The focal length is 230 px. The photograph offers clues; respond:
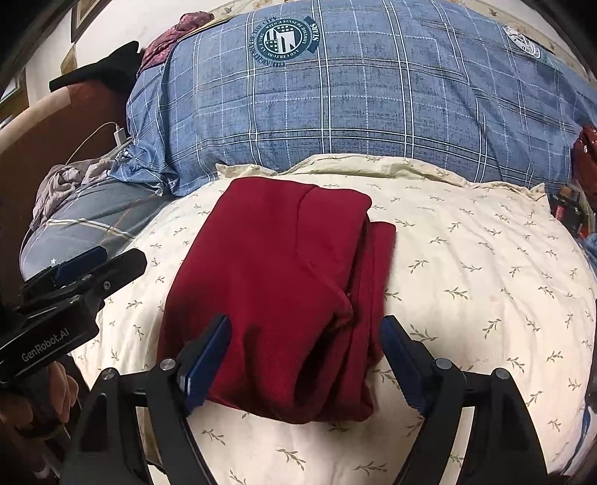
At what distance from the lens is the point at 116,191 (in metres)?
0.41

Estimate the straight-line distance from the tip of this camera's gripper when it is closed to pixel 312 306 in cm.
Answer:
1.0

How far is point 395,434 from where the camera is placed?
11.3 centimetres

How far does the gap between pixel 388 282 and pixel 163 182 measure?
1.818 feet

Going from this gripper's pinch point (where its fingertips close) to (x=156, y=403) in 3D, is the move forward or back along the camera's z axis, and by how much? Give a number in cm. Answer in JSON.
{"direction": "back", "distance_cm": 8.0}

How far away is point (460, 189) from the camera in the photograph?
325 mm

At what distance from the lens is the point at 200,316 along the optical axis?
0.521ft

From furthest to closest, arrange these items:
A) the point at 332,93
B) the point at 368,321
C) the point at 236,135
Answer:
the point at 236,135 > the point at 332,93 > the point at 368,321

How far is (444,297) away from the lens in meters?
0.18

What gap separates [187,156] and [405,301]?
1.769ft

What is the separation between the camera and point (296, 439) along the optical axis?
0.414 feet

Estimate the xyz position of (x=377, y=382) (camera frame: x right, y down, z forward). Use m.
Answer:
(0.055, 0.094, 0.143)

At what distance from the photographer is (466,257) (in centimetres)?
20.8

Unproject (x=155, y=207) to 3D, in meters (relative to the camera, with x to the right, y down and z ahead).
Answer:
(-0.361, -0.115, 0.473)

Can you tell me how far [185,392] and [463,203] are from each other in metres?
0.38

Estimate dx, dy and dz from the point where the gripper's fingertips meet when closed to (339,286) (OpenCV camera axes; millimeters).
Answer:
(23, -16, 18)

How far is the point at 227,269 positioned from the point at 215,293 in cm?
2.3

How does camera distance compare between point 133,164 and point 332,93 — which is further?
point 133,164

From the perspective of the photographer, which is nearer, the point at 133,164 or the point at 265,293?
the point at 265,293

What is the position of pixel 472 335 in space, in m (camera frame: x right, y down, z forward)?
(0.145, 0.068, 0.147)

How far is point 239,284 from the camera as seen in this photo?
6.49 inches

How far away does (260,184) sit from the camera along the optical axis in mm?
260

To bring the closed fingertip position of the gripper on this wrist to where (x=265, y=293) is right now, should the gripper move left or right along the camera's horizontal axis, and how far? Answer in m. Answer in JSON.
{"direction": "left", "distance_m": 0.026}

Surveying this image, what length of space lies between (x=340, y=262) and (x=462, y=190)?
12.75 inches

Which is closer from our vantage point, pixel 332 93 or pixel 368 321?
pixel 368 321

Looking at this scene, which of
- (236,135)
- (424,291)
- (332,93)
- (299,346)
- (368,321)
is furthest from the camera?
(236,135)

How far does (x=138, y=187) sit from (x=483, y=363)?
2.273 ft
